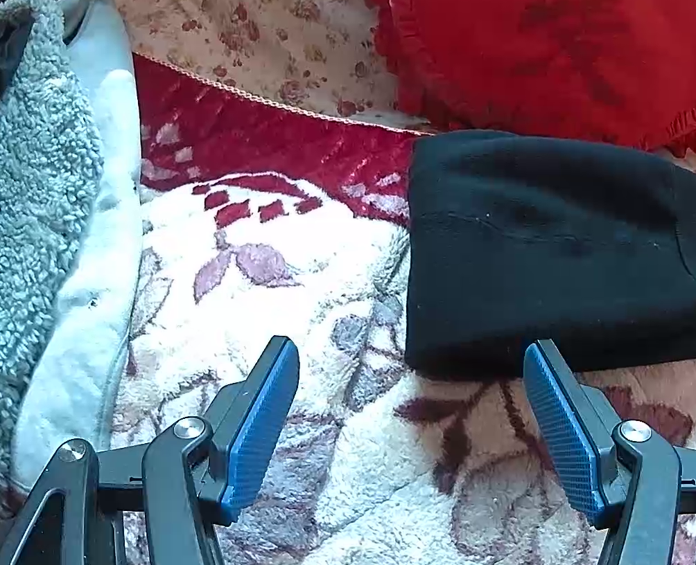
Operator: When you look at this photo, can you tell me which of the two, point (147, 20) or point (537, 127), is positioned farther away from the camera that took it? Tell me briefly.
Robot: That would be point (147, 20).
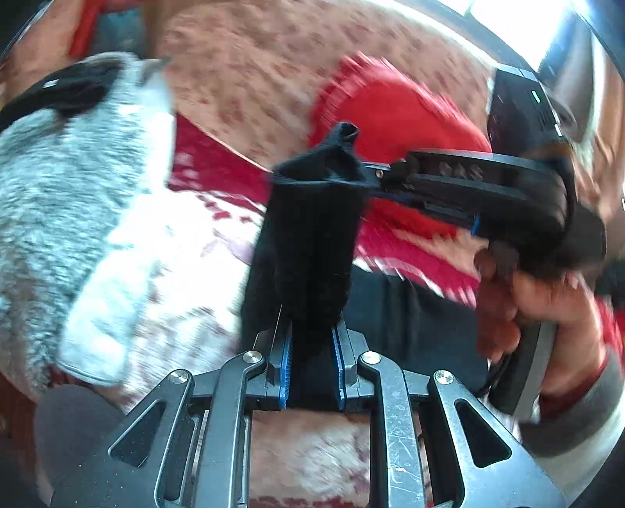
Operator: When you look at this photo, can you tell me which of the two, point (443, 245) or point (243, 247), is positioned farther away from the camera that took it? Tell me briefly.
Robot: That would be point (443, 245).
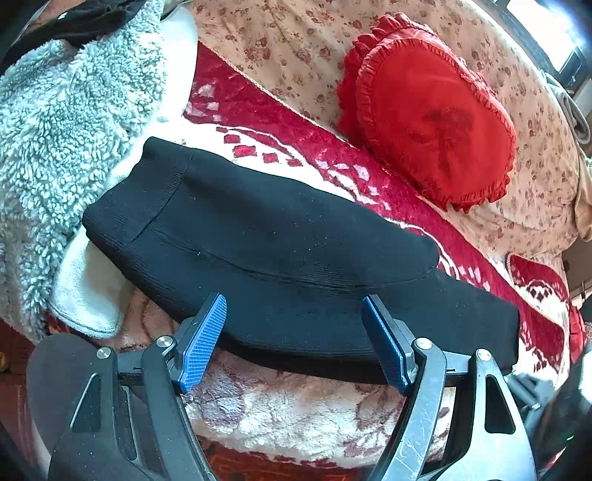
Operator: When you look at this photo, can you tell me which of the two, point (383, 276) or point (424, 108), is positioned farther away from the camera that took it? Tell me briefly.
Robot: That would be point (424, 108).
